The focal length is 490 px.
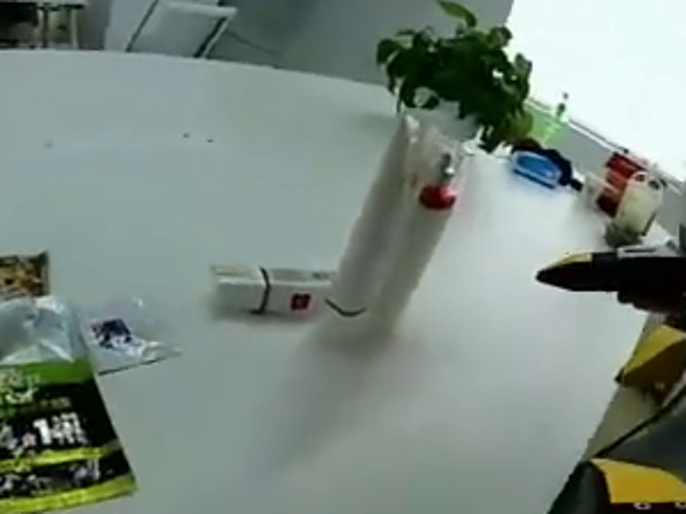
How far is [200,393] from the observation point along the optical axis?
0.945 ft

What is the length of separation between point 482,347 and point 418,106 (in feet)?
2.38

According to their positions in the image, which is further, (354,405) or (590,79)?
(590,79)

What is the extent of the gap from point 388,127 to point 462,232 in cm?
53.5

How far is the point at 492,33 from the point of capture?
3.629 feet

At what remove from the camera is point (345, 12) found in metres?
2.92

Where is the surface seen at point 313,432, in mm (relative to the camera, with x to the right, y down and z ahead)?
(-17, 112, 295)

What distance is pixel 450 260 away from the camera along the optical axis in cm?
59.4

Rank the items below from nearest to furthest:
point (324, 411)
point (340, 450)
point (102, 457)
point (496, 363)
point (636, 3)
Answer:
point (102, 457) < point (340, 450) < point (324, 411) < point (496, 363) < point (636, 3)

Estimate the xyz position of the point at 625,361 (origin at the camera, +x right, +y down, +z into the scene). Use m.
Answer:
(0.364, 0.131, 0.535)

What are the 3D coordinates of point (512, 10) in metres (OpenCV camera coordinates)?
(0.974, -1.345, 2.324)

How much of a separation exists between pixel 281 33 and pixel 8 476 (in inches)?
140.09

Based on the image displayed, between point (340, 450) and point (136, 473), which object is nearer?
point (136, 473)

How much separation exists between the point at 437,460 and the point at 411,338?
0.433ft

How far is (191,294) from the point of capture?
36.6cm

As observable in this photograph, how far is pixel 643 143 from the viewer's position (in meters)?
2.06

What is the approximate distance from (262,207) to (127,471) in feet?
1.19

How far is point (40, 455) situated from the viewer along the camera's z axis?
20.1cm

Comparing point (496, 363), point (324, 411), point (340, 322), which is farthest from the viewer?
point (496, 363)

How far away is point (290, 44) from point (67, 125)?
299.8 centimetres

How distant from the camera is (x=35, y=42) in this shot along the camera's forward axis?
2.67m

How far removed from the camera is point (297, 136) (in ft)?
2.69

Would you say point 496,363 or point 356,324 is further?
point 496,363
